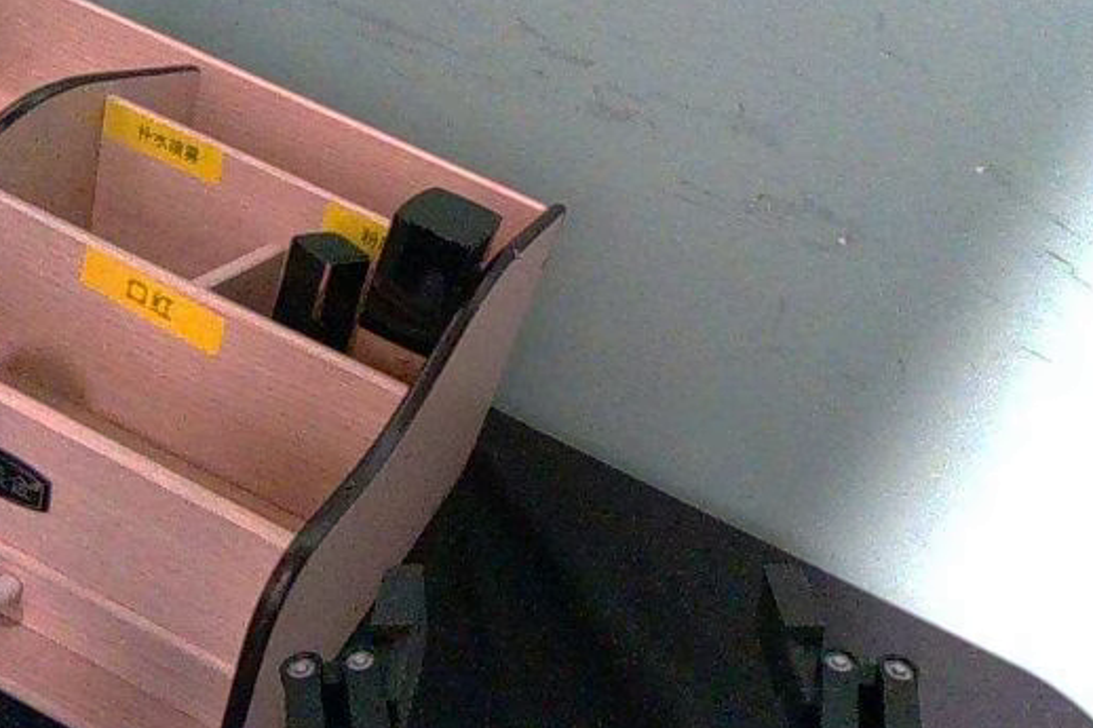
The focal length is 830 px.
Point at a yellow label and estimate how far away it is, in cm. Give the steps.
Position in the image: (110, 277)
Endpoints: (85, 263), (222, 340)
Span in pixels = √((222 - 85)² + (340 - 263)²) = 157 px
Physical span ≈ 5.0 cm
Depth = focal length × physical span / span in pixels = 830 × 5.0 / 157 = 26.4 cm
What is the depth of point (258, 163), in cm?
29.5
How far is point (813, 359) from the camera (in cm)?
40.2
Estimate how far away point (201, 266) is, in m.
0.316
